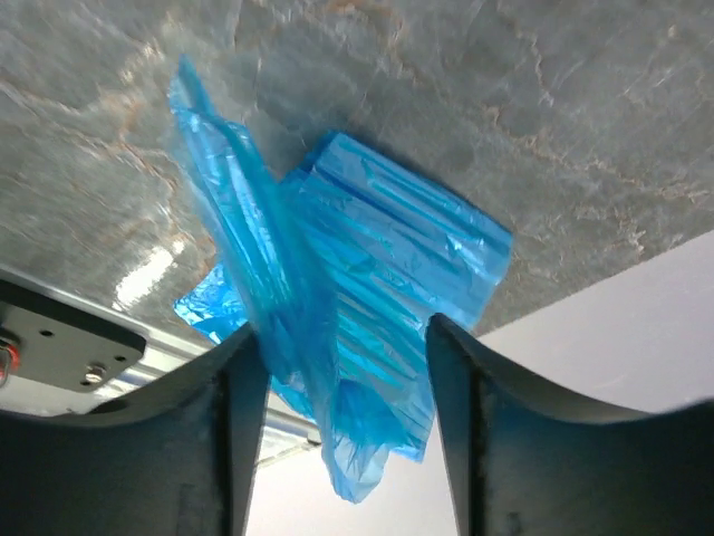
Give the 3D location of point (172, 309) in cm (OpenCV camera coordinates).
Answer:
(-10.0, 2.2, 23.9)

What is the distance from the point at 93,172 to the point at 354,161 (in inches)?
4.00

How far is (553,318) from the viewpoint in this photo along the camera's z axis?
11.40 inches

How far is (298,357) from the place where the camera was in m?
0.115

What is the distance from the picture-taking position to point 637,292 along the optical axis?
26.9 cm

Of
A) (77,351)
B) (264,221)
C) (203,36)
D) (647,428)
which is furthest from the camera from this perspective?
(77,351)

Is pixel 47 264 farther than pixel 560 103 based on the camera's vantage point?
Yes

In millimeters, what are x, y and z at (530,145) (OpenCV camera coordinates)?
(73, -51, 181)

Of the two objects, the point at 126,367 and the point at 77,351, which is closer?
the point at 77,351

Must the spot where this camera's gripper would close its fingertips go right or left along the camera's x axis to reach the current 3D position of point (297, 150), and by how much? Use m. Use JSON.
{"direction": "left", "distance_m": 0.020}

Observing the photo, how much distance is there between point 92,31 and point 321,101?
0.241 ft

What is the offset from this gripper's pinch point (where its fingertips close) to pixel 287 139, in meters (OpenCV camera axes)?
(-0.024, -0.067, 0.017)

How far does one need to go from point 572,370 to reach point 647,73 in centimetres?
19.1

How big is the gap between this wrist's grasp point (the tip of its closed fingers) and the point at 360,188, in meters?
0.053

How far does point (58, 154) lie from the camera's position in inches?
6.34

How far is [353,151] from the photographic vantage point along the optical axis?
0.169m

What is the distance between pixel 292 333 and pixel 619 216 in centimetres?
18.9

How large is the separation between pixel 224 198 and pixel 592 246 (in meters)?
0.206

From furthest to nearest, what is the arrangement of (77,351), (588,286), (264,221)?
(588,286) > (77,351) > (264,221)

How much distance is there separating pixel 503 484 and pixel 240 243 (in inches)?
3.04

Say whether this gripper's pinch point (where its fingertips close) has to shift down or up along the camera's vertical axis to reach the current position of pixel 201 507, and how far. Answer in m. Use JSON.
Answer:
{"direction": "down", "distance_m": 0.025}

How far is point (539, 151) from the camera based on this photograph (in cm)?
18.4

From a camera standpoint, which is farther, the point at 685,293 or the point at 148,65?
the point at 685,293

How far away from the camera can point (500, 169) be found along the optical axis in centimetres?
18.9

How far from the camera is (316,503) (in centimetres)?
39.9

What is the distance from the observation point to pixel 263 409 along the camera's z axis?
0.132 meters

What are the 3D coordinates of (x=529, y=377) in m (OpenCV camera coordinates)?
(0.036, 0.022, 0.089)
